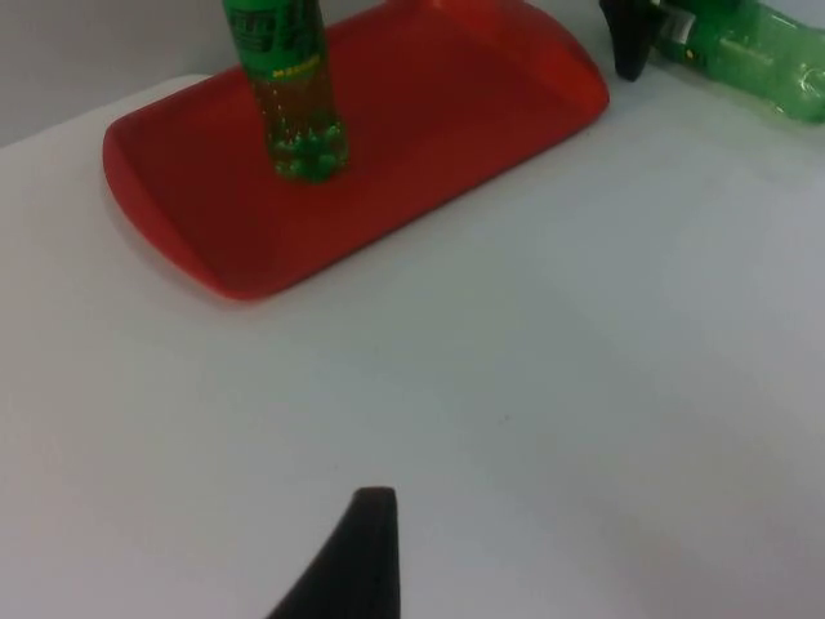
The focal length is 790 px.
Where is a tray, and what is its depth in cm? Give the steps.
Location: (426, 116)
Edge pixels: (139, 232), (573, 36)
Size in the image = √((573 - 139)² + (232 - 36)²) = 476 px
Actual size ≈ 38.1 cm
Depth = focal length × actual size / size in the image = 790 × 38.1 / 476 = 63.2 cm
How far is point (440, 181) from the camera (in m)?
0.60
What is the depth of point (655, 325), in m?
0.50
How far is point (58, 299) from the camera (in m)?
0.56
